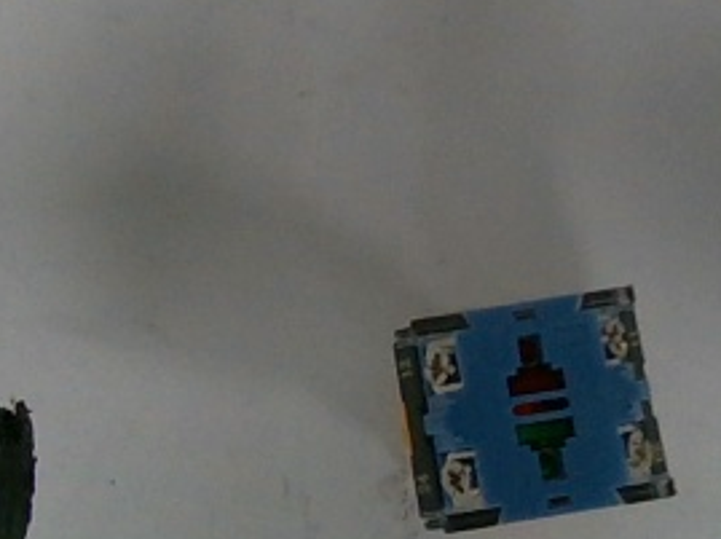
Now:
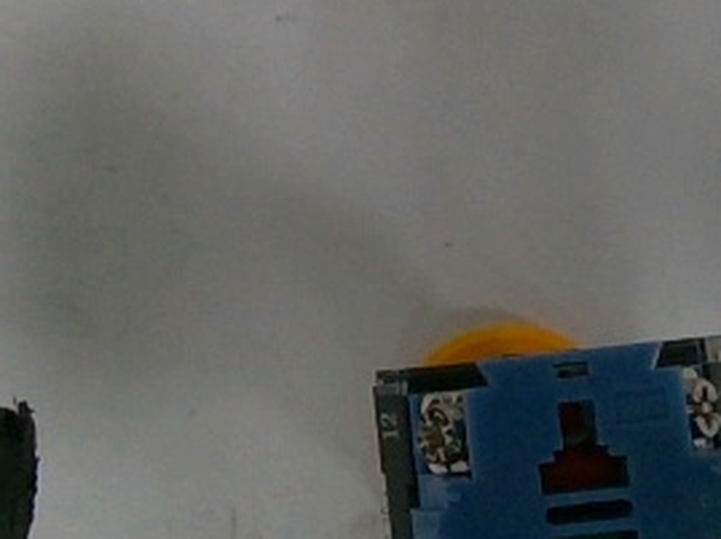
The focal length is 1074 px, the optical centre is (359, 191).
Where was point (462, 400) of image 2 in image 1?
[453, 340]
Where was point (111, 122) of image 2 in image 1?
[175, 180]
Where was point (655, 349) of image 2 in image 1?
[578, 298]
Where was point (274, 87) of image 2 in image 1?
[300, 147]
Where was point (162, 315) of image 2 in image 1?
[222, 328]
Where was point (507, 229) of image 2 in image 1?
[487, 247]
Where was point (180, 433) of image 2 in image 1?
[241, 418]
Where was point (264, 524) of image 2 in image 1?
[310, 486]
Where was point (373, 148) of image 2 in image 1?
[380, 191]
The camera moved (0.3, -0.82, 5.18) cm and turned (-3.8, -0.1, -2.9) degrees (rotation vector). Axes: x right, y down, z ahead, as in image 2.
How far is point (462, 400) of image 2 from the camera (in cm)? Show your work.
Same point in image 1: (453, 340)
Lens distortion: small
With the camera's turn undone = (453, 340) rotated by (3.8, 0.1, 2.9) degrees = (448, 273)
Parallax in y = 273 − 400 = -127 px
Pixels from centre = 273 − 191 = 82 px
Depth = (focal length × move down − pixels from centre × move ahead) / parallax = (1074 × (-0.82) − 82 × 5.18) / (-127) = (-880.68 − 424.76) / (-127) = -1305.44 / (-127) = 10.3 cm
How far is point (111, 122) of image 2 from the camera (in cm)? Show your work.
Same point in image 1: (175, 180)
Lens distortion: small
With the camera's turn undone = (175, 180) rotated by (3.8, 0.1, 2.9) degrees = (179, 99)
Parallax in x = 179 − 111 = 68 px
Pixels from centre = 179 − 359 = -180 px
Depth = (focal length × move right − pixels from centre × move ahead) / parallax = (1074 × 0.3 − (-180) × 5.18) / 68 = (322.2 − (-932.4)) / 68 = 1254.6 / 68 = 18.4 cm
